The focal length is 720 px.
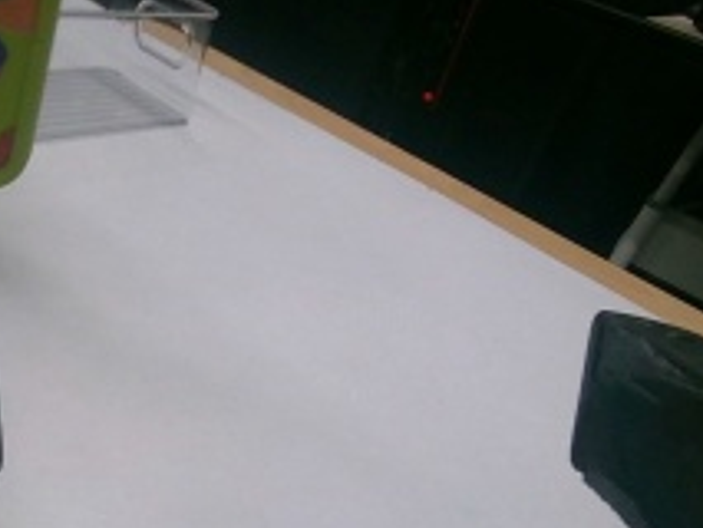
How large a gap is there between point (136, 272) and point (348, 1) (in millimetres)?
1418

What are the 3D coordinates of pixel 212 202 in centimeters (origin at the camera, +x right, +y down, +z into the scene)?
(-7.7, -3.4, 39.1)

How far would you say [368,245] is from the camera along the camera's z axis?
410 mm

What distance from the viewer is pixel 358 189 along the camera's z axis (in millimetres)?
474

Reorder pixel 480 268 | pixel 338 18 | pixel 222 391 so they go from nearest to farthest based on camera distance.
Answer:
pixel 222 391, pixel 480 268, pixel 338 18

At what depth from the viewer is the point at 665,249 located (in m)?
1.738

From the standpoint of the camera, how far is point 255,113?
532mm

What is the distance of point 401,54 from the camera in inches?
71.00

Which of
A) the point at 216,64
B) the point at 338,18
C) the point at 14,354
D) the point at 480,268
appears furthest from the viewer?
the point at 338,18

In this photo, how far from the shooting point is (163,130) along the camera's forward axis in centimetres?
45.0

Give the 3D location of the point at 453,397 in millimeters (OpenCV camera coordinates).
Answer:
(42, 58, 318)

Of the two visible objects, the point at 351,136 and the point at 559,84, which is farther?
the point at 559,84

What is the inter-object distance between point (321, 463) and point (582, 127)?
162.8 centimetres

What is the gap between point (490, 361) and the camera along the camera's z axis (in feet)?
1.155

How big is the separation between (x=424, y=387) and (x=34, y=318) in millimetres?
165

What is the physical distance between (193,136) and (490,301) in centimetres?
21.1

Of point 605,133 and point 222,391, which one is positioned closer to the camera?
point 222,391

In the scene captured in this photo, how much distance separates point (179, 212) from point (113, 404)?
0.150 metres

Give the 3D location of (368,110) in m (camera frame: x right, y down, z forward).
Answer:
(0.030, -0.361, 1.753)

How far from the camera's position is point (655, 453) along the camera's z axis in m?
0.085

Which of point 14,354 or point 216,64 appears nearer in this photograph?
point 14,354

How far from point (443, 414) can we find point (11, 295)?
0.183 metres

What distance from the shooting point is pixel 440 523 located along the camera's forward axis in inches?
9.95
